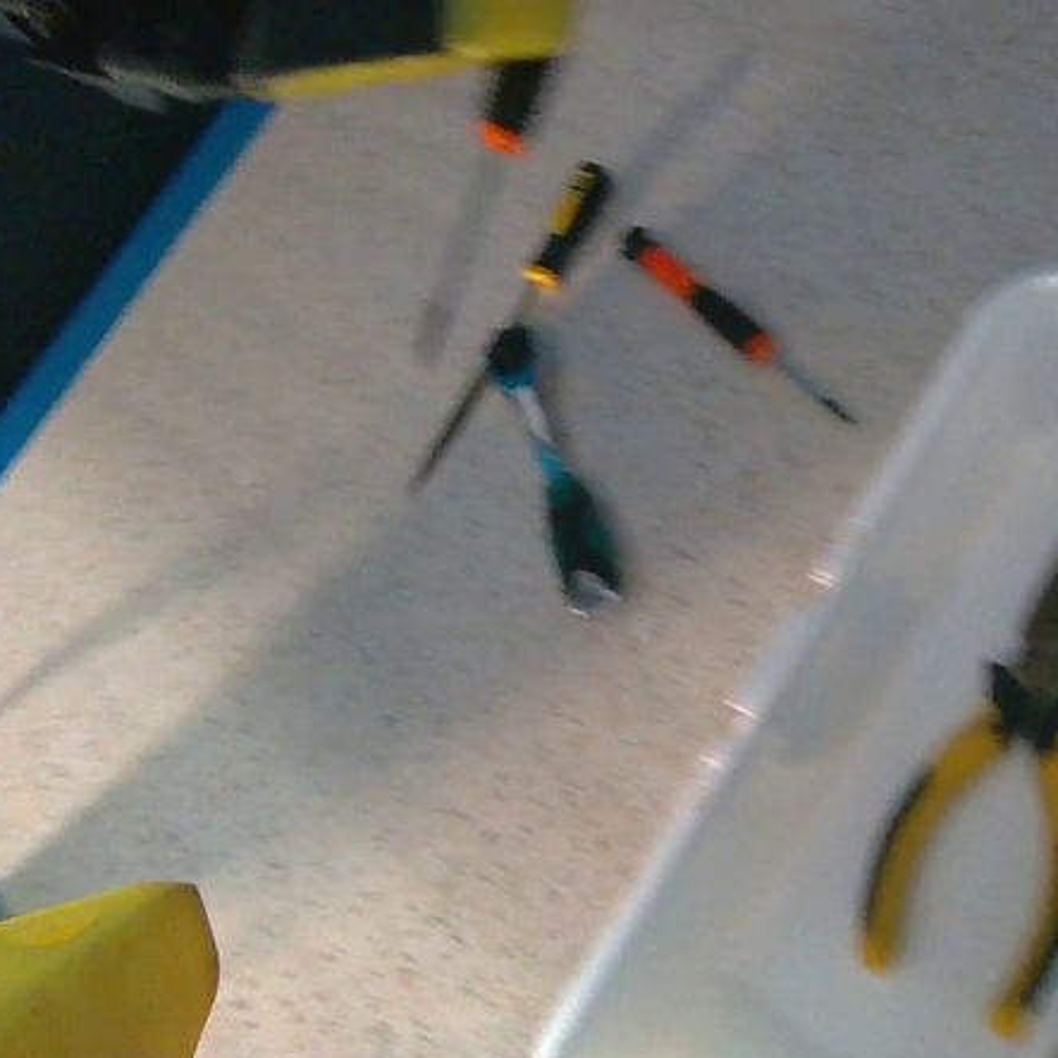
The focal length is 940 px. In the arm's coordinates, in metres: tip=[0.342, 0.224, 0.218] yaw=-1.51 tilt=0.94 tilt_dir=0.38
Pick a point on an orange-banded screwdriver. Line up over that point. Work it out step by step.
Orange-banded screwdriver: at (722, 316)
Where the gripper would land: (955, 972)
Gap right in the picture: about -0.060 m
Gap up in the picture: about 0.247 m
Picture right, in the arm's axes = (cos(yaw), sin(yaw)) = (cos(-1.51), sin(-1.51)) = (0.061, -0.998)
Picture up, in the arm's axes = (-sin(yaw), cos(yaw)) = (0.998, 0.061)
Move = gap right * picture right + gap up * picture up = -0.060 * (0.061, -0.998) + 0.247 * (0.998, 0.061) = (0.243, 0.075) m
Target = tip + move = (0.342, 0.224) + (0.243, 0.075) = (0.585, 0.299) m
Length of the move = sqrt(0.243^2 + 0.075^2) = 0.254 m
Lined up before the move (within 0.02 m)? 0.254 >= 0.02, so no
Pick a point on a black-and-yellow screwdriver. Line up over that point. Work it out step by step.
Black-and-yellow screwdriver: at (591, 189)
Where the gripper would land: (955, 972)
Gap right in the picture: about -0.119 m
Gap up in the picture: about 0.336 m
Picture right, in the arm's axes = (cos(yaw), sin(yaw)) = (cos(-1.51), sin(-1.51)) = (0.061, -0.998)
Picture up, in the arm's axes = (-sin(yaw), cos(yaw)) = (0.998, 0.061)
Move = gap right * picture right + gap up * picture up = -0.119 * (0.061, -0.998) + 0.336 * (0.998, 0.061) = (0.328, 0.139) m
Target = tip + move = (0.342, 0.224) + (0.328, 0.139) = (0.670, 0.363) m
Length of the move = sqrt(0.328^2 + 0.139^2) = 0.356 m
Lined up before the move (within 0.02 m)? 0.356 >= 0.02, so no
